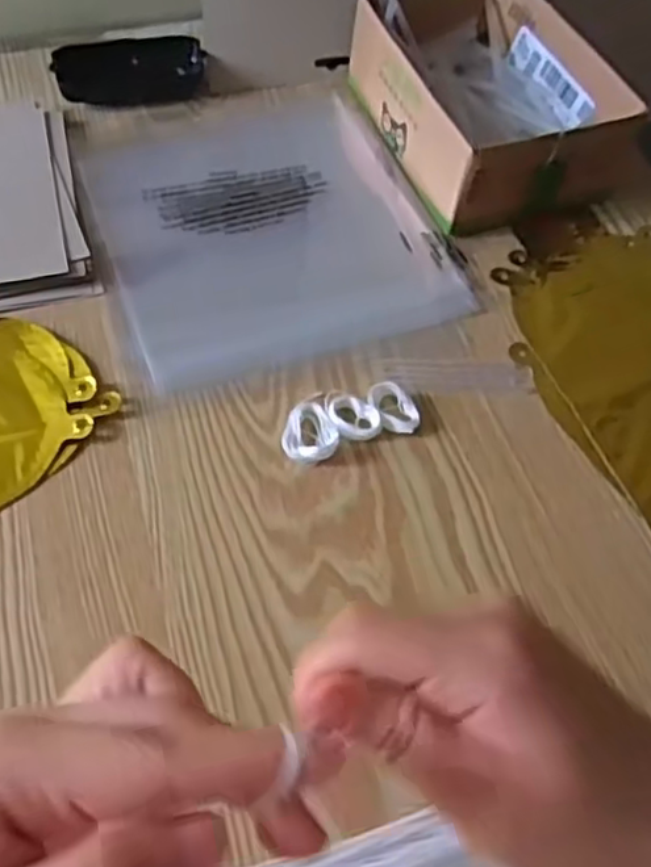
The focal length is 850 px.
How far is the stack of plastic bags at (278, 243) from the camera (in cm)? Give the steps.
Endpoints: (112, 282), (417, 199)
Actual size ≈ 21.2 cm
Size in the image = √((417 − 112)² + (282 − 199)²) = 316 px
Distance from the camera = focal length × actual size ÷ size in the image = 850 × 21.2 ÷ 316 = 57.0 cm
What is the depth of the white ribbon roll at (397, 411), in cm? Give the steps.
Endpoints: (382, 381), (410, 435)
Actual size ≈ 3.3 cm
Size in the image = √((410 − 382)² + (435 − 381)²) = 61 px
Distance from the camera = focal length × actual size ÷ size in the image = 850 × 3.3 ÷ 61 = 46.0 cm
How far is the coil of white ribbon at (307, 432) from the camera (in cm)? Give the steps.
Endpoints: (311, 400), (311, 464)
Actual size ≈ 3.5 cm
Size in the image = 464 − 400 = 64 px
Distance from the camera = focal length × actual size ÷ size in the image = 850 × 3.5 ÷ 64 = 46.5 cm
